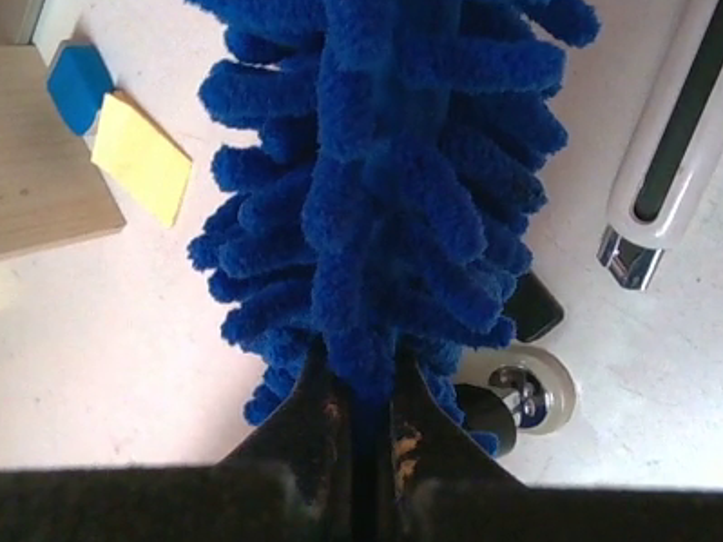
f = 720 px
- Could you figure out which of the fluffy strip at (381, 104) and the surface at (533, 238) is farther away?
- The surface at (533, 238) is farther.
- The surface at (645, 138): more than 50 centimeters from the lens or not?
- No
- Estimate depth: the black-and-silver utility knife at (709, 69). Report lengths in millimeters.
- It's 213 millimeters away.
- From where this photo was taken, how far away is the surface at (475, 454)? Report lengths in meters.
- Roughly 0.088 meters from the viewpoint.
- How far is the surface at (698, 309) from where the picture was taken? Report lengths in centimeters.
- Depth: 24.4 centimeters.
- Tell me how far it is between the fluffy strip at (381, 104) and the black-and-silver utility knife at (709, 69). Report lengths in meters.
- Just about 0.157 meters.
